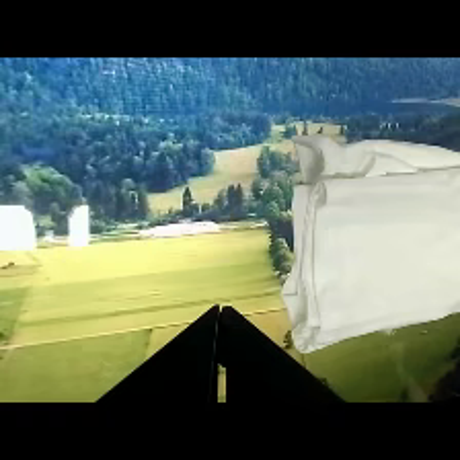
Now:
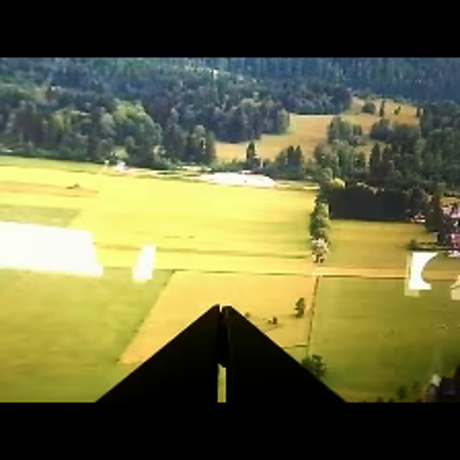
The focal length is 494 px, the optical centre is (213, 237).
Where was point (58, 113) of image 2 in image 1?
out of view
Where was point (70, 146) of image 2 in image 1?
out of view
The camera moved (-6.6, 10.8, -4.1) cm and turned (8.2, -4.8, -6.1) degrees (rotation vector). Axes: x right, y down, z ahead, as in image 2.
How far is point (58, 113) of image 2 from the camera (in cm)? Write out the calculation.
Match in image 1: out of view, so can't triangulate
Depth ≈ 40.2 cm
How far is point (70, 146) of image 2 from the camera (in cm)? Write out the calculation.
Match in image 1: out of view, so can't triangulate
Depth ≈ 40.8 cm
